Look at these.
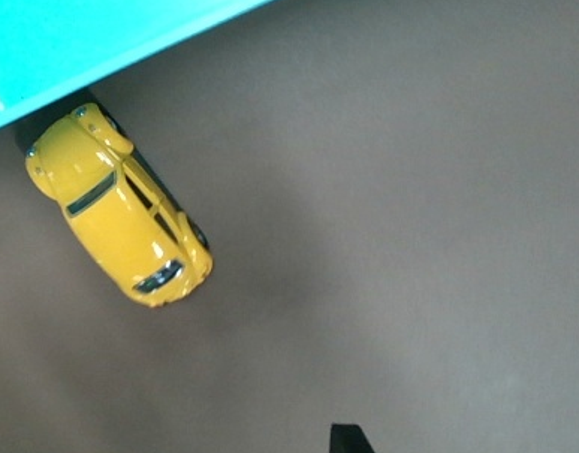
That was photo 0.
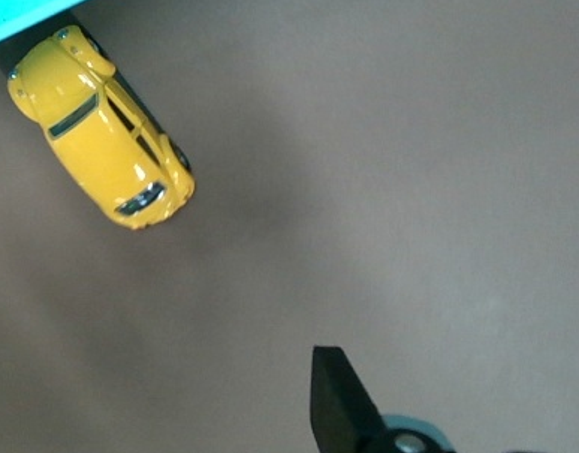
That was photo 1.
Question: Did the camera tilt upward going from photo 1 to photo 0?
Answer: yes

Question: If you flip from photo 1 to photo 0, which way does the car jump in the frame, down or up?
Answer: down

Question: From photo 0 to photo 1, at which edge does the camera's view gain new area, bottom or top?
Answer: bottom

